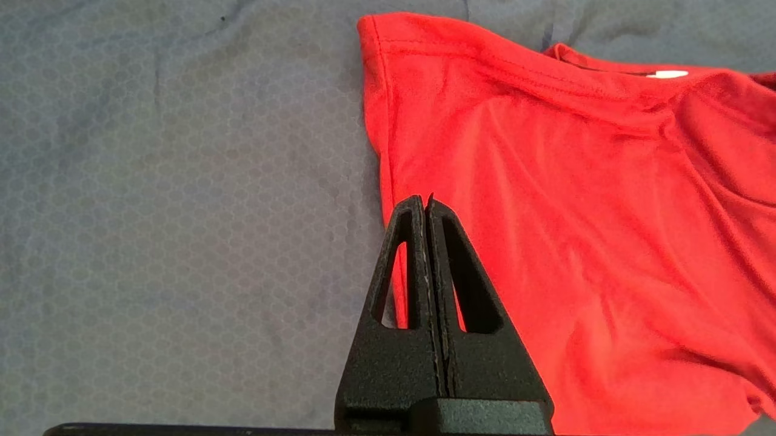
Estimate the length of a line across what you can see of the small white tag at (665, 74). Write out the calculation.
Physical size ~ 2.4 cm
Edge pixels: (653, 74), (687, 74)
Size in the image = 687 - 653 = 34 px
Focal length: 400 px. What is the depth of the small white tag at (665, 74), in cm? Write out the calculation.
Distance = focal length * physical size / size in the image = 400 * 2.4 / 34 = 28.2 cm
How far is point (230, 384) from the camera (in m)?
0.217
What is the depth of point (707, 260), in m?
0.285
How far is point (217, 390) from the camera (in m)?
0.216
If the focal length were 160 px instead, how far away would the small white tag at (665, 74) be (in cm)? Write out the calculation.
Distance = focal length * physical size / size in the image = 160 * 2.4 / 34 = 11.3 cm
